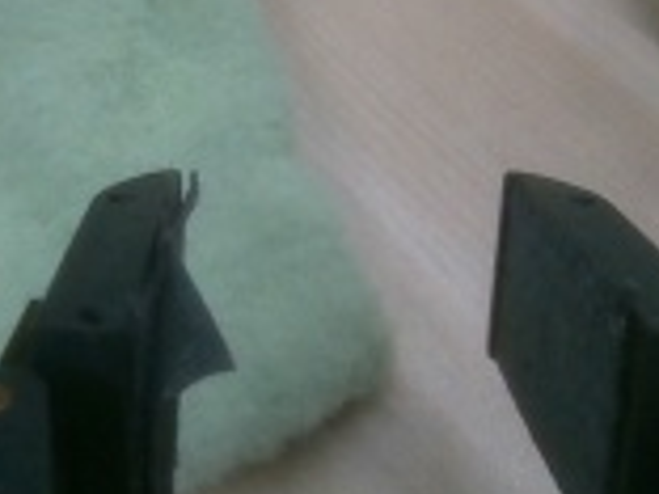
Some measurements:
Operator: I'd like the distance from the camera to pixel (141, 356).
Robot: Around 7.2cm.
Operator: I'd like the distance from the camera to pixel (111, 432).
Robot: Around 7.0cm.
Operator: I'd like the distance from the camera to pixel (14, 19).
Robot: Around 14.4cm.
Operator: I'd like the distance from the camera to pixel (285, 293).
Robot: Around 13.3cm.
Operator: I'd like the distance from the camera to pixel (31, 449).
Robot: Around 6.2cm.
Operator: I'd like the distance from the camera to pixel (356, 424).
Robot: Around 14.0cm.
